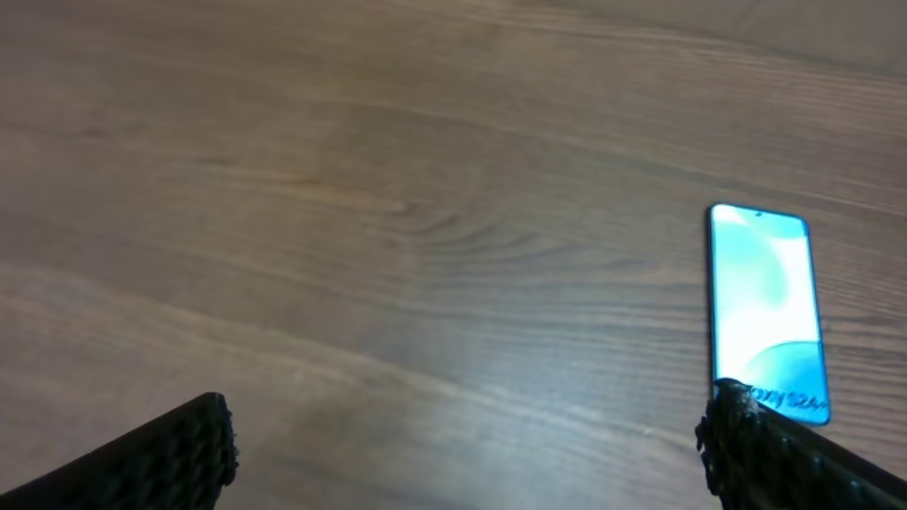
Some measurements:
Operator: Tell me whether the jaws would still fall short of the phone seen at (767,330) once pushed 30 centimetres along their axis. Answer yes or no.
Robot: no
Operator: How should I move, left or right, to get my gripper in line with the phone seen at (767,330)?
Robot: From the hand's current position, the phone seen at (767,330) is to the right.
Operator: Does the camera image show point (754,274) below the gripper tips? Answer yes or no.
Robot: No.
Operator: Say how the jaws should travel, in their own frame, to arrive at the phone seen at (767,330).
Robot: The TCP reaches the phone seen at (767,330) after a tool-frame translation of 21.8 centimetres right, 11.5 centimetres down and 19.3 centimetres forward.
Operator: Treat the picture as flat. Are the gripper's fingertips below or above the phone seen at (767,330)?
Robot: In the picture, the gripper's fingertips are below the phone seen at (767,330).
